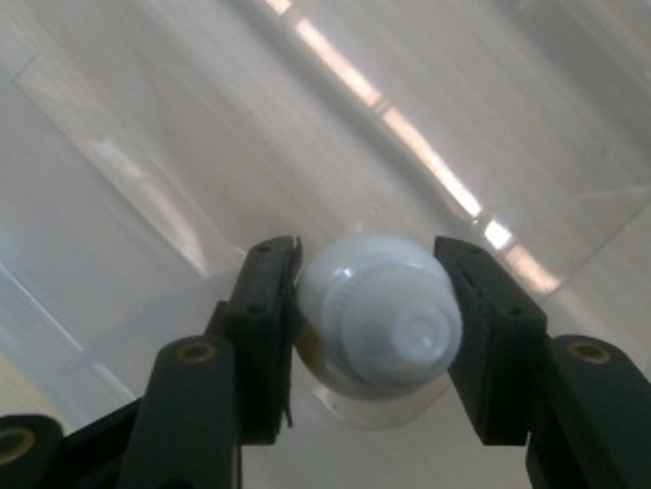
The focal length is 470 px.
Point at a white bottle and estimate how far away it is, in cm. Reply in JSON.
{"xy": [379, 340], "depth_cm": 7.0}
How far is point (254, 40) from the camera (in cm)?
18.8
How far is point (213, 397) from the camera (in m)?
0.060
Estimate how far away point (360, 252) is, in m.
0.083
